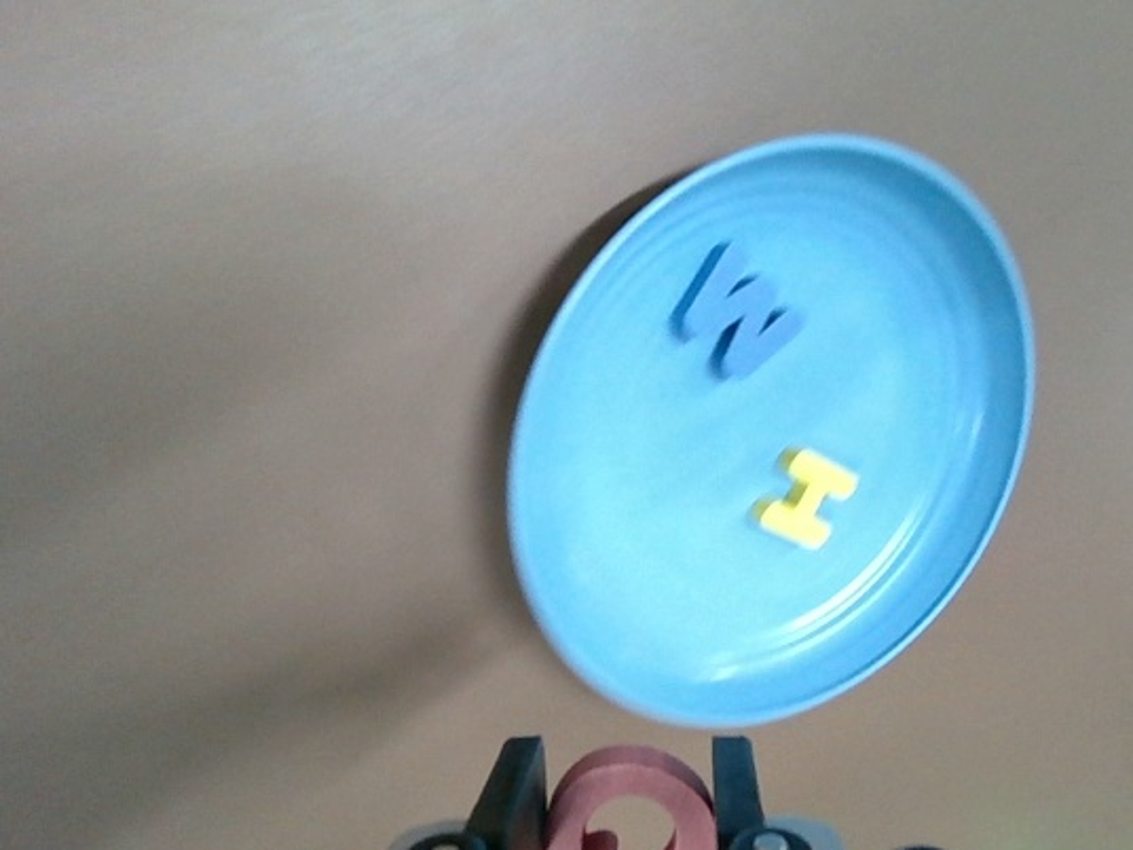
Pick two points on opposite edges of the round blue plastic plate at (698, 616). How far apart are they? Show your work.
Physical span ≈ 19.4 cm
Opposite edges: (631, 709), (909, 153)
Span in pixels = √((909 - 631)² + (709 - 153)²) = 622 px
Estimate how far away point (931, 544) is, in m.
0.319
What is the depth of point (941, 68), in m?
0.267
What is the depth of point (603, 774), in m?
0.153
